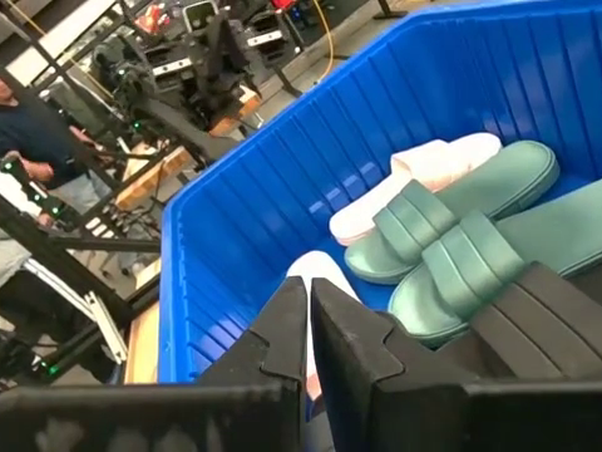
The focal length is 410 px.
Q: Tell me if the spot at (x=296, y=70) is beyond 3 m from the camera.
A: Yes.
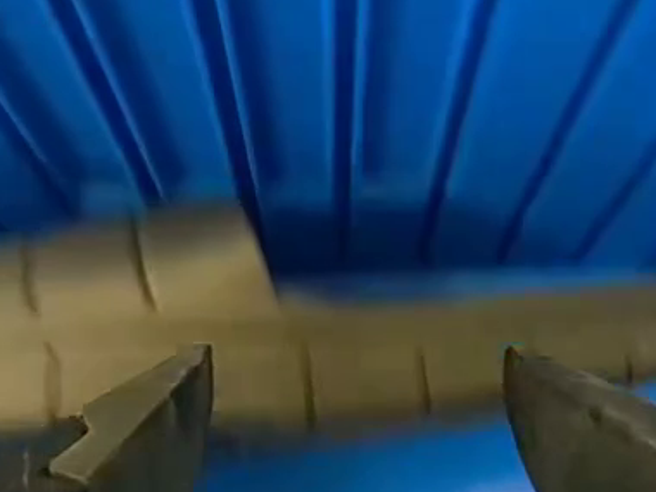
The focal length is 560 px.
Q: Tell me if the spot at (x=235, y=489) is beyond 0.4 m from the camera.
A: No.
